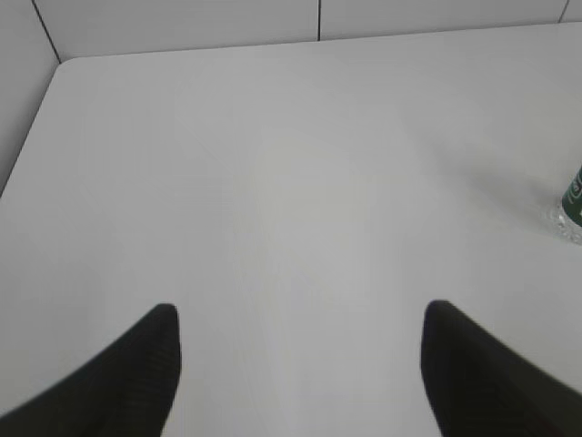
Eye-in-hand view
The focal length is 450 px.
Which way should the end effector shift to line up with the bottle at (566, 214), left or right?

Going by the photo, right.

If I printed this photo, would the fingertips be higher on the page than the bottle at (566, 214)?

No.

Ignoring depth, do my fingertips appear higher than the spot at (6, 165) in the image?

No.

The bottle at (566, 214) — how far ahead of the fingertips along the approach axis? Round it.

That'd be 13 inches.

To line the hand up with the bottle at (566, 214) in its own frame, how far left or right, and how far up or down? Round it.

Go 11 inches to the right and 4 inches down.

